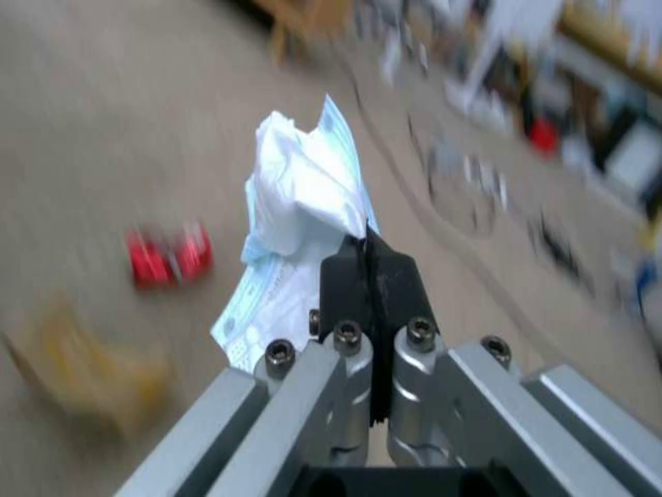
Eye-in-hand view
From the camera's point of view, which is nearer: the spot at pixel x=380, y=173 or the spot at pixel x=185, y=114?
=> spot at pixel x=185, y=114
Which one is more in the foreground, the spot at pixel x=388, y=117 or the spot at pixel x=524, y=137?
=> spot at pixel x=388, y=117
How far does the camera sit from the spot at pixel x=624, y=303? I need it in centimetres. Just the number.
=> 131.8
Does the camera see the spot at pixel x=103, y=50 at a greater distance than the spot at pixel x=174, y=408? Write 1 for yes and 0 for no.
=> 1
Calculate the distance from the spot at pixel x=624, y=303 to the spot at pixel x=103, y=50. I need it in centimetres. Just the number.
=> 190.9
